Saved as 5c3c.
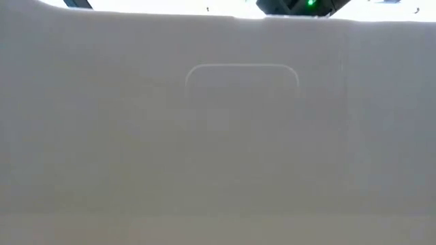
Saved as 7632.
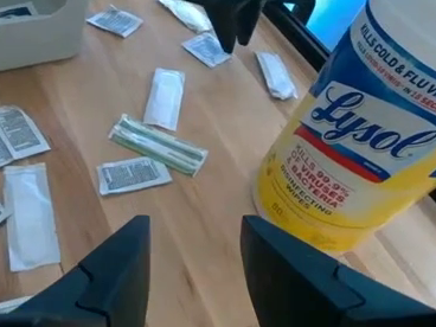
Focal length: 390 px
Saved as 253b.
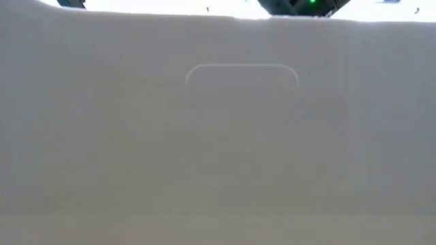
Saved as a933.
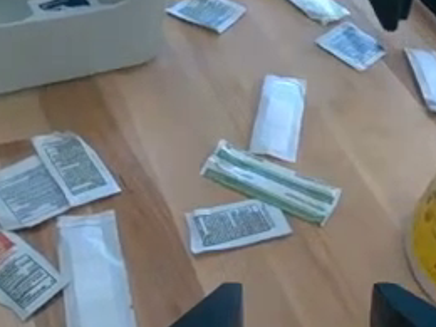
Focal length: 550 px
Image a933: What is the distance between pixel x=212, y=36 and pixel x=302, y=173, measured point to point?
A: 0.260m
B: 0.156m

B: 0.156m

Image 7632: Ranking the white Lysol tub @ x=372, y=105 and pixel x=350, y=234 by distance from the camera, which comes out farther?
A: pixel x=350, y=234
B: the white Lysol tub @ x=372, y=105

A: pixel x=350, y=234

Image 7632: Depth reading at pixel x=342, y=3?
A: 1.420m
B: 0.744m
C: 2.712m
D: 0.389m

C: 2.712m

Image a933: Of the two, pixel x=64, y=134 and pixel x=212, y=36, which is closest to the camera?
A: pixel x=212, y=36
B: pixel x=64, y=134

B: pixel x=64, y=134

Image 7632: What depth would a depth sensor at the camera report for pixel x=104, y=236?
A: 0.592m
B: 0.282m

B: 0.282m

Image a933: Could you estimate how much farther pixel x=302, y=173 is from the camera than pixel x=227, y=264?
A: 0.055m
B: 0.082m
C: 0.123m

A: 0.055m

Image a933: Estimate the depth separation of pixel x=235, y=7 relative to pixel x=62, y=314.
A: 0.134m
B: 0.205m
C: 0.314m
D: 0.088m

B: 0.205m

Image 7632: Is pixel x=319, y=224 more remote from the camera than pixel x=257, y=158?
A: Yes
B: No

B: No

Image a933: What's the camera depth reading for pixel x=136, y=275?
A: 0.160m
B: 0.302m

B: 0.302m

